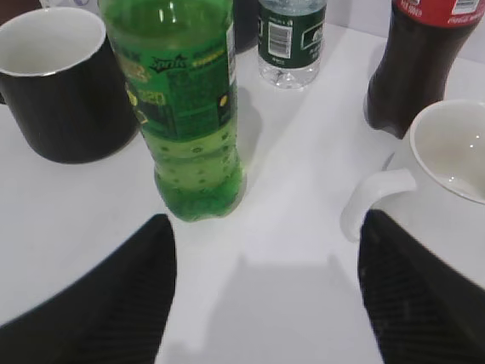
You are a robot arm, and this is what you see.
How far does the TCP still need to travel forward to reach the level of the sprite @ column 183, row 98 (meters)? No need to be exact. About 0.09m along the axis.
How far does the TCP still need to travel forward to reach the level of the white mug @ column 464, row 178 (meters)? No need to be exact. About 0.15m along the axis.
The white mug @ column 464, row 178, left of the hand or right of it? Going by the photo, right.
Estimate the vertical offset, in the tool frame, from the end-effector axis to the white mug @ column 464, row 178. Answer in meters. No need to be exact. Shift 0.05m down.
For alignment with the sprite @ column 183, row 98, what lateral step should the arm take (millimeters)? Roughly 39mm left for the sprite @ column 183, row 98.
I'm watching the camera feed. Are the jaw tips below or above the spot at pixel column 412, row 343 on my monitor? The jaw tips appear above the spot at pixel column 412, row 343 in the photo.
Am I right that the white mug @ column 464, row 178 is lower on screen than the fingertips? No.
